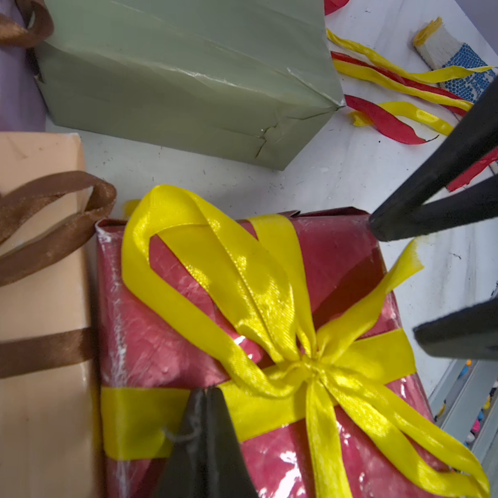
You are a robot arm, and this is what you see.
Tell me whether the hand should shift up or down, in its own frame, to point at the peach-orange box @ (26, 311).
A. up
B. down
A
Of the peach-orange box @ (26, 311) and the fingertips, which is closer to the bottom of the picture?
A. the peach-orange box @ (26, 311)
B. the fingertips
B
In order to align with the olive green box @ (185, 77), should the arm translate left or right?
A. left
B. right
A
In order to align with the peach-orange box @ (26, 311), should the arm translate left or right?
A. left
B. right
A
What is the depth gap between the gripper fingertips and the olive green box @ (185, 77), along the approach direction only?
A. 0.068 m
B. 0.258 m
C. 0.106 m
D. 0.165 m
C
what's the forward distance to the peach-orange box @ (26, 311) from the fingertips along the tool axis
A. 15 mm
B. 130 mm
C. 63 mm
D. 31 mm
A
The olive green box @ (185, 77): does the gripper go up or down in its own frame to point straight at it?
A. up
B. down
A
